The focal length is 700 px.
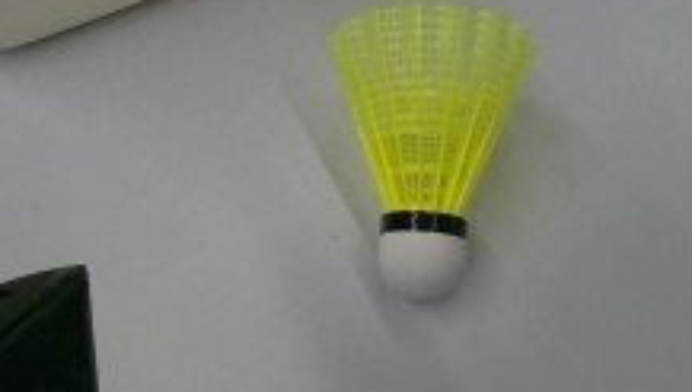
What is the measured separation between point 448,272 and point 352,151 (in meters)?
0.064

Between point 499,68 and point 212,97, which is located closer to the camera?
point 499,68

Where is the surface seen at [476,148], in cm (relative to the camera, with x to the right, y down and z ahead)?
(3.9, -1.4, 20.6)

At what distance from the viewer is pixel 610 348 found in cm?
20.4

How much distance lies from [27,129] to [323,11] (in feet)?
0.393

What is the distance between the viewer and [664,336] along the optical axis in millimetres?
205

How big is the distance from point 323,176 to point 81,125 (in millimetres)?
93

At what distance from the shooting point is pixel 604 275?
21.6 cm

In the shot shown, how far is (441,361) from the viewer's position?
0.205 m

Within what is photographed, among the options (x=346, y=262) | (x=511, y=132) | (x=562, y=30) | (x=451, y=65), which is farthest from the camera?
(x=562, y=30)

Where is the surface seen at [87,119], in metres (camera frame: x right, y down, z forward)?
(-0.094, -0.028, 0.258)

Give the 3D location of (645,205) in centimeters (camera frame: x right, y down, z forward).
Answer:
(9.9, 0.3, 22.7)

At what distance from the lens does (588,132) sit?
9.52 inches

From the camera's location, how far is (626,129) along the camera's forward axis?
0.791 ft

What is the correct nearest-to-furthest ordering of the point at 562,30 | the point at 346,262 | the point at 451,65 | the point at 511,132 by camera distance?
the point at 451,65
the point at 346,262
the point at 511,132
the point at 562,30

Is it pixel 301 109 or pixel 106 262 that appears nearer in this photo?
pixel 106 262

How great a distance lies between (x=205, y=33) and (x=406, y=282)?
13.5 centimetres

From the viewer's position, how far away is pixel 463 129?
7.90 inches

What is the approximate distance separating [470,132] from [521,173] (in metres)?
0.043

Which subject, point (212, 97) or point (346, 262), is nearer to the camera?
point (346, 262)

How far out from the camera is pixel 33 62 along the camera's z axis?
0.895 feet

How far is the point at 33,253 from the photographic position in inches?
9.17

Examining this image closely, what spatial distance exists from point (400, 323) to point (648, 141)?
10.9 cm
